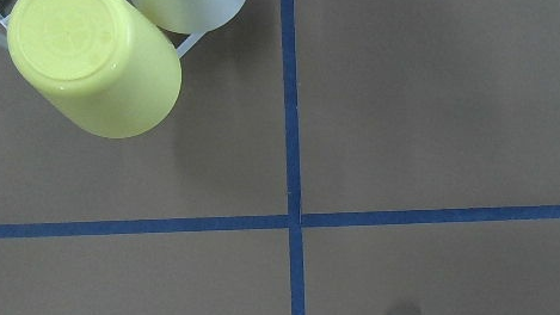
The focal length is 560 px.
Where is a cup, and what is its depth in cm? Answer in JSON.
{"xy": [84, 45], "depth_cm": 25.1}
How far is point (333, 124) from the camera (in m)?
0.406
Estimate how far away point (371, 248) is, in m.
0.405
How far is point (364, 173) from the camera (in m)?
0.406
